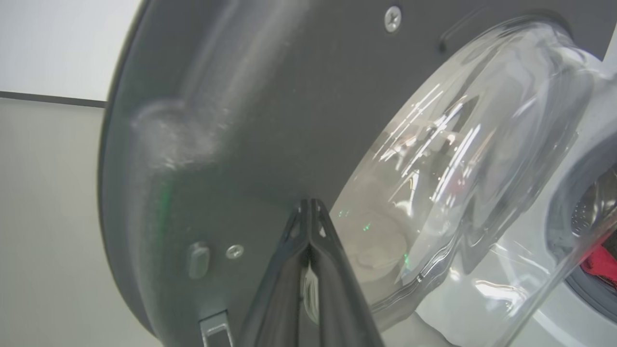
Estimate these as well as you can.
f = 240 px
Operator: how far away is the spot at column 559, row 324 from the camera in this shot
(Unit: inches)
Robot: 13.1 in
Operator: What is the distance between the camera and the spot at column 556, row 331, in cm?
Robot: 33.1 cm
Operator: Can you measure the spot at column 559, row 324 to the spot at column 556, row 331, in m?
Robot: 0.012 m
